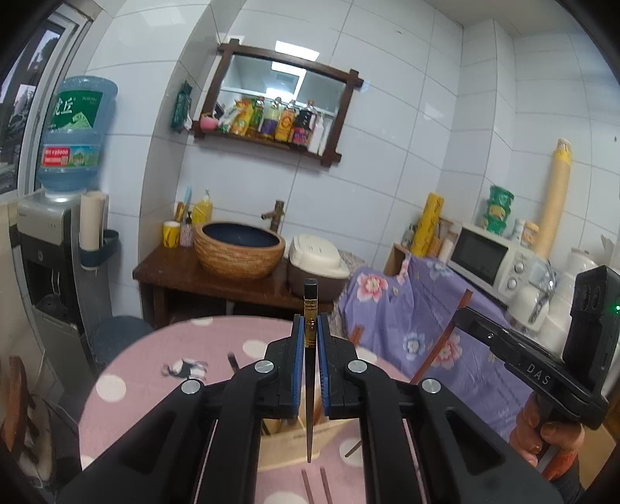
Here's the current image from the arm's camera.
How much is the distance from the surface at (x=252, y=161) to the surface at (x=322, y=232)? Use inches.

21.3 inches

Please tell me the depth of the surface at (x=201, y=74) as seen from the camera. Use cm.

77.3 centimeters

